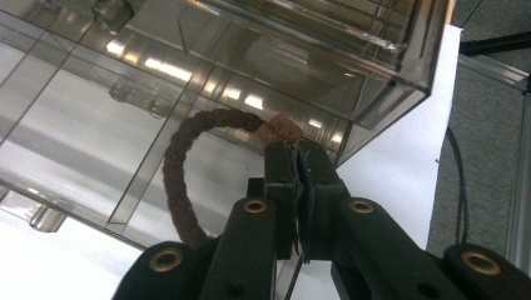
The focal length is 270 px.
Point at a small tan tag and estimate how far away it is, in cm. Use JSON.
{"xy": [279, 130], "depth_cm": 9.7}
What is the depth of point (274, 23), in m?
0.08
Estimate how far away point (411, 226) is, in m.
0.17
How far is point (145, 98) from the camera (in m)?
0.18
